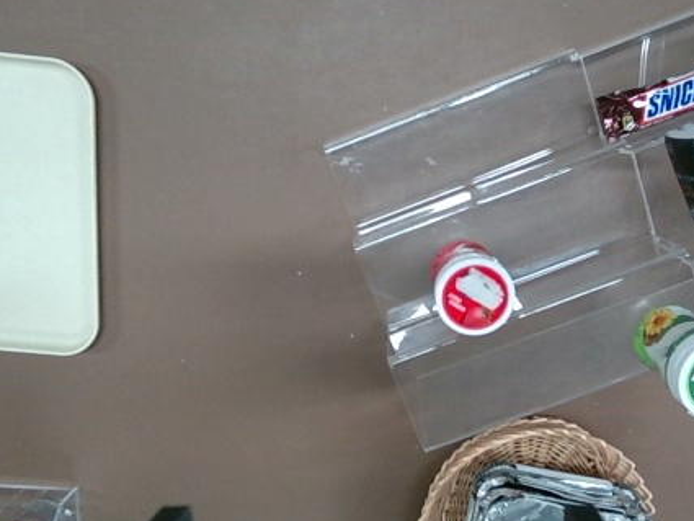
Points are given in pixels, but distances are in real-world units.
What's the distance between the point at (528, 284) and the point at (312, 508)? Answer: ~303 millimetres
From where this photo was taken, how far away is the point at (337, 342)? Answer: ~598 millimetres
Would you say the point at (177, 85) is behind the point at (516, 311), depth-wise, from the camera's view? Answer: Yes
